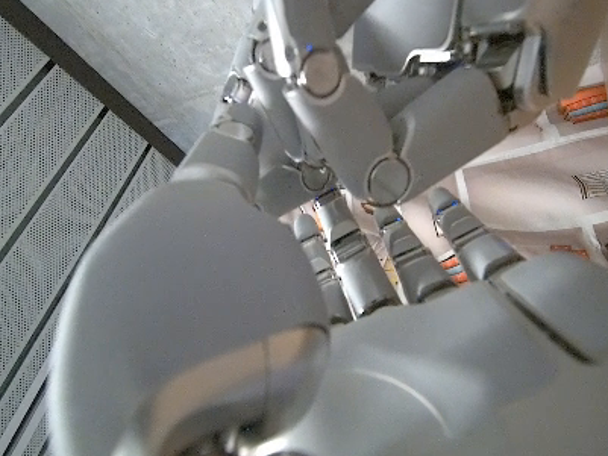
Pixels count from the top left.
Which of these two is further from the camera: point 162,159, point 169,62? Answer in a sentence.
Of point 162,159 and point 169,62, the more remote from the camera is point 162,159.

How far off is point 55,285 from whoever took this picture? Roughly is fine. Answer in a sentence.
The camera is separated from point 55,285 by 1200 mm.

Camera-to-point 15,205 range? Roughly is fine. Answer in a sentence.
The z-distance from the camera to point 15,205 is 1112 mm.

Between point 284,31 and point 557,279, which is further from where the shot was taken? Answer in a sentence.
Comparing point 557,279 with point 284,31, the object at greater depth is point 284,31.

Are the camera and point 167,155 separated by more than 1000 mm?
Yes.

